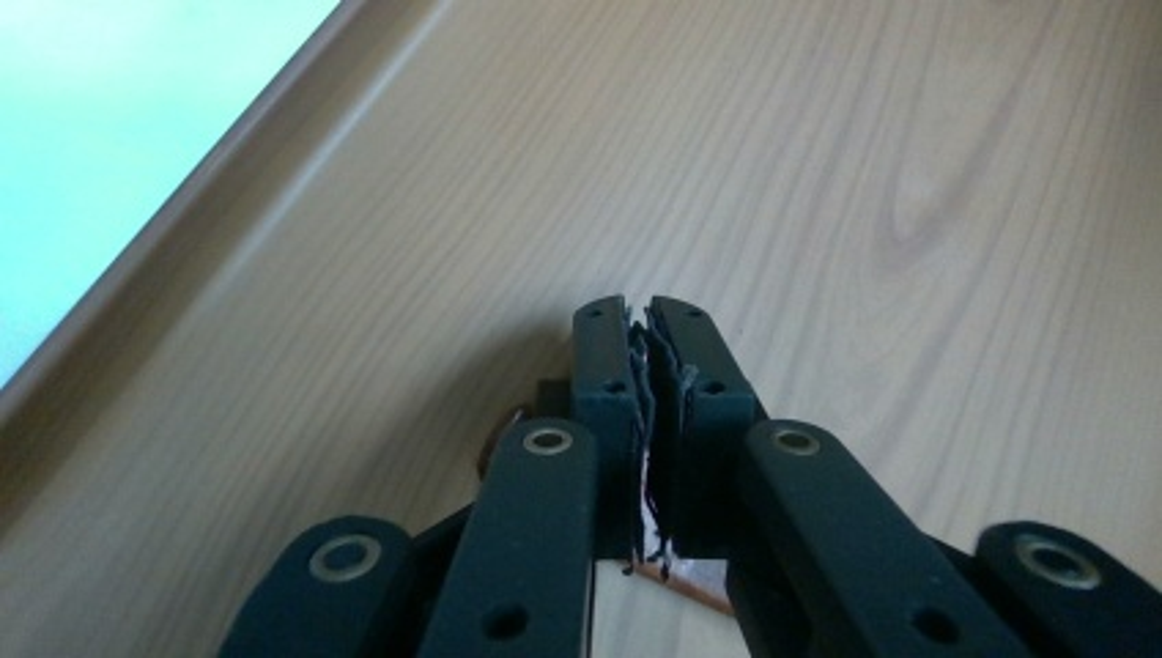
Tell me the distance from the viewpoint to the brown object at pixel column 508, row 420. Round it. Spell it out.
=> Eleven centimetres.
